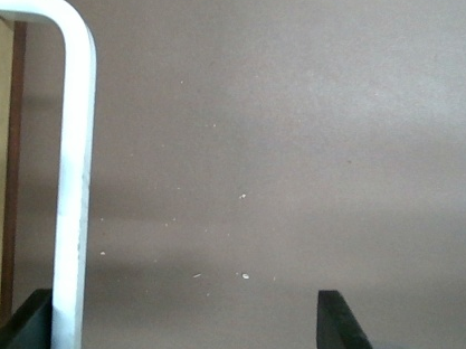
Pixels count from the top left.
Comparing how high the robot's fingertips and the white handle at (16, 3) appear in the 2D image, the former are lower.
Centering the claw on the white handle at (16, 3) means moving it 51 mm left and 109 mm up.
